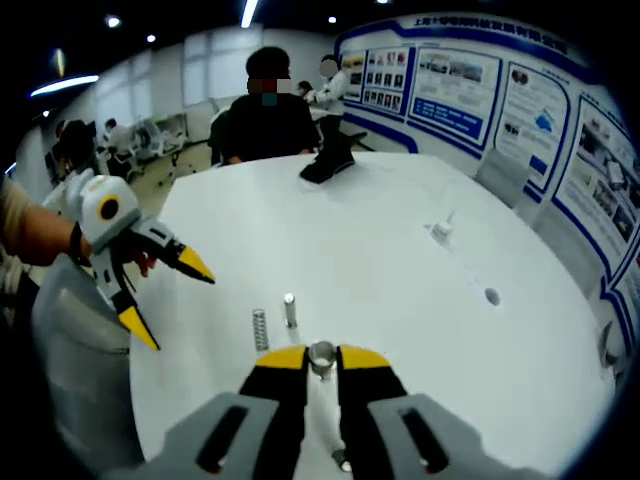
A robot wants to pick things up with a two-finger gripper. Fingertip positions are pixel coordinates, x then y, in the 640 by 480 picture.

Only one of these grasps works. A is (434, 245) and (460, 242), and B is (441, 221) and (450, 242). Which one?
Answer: B

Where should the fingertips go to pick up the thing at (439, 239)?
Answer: [[439, 220], [448, 242]]

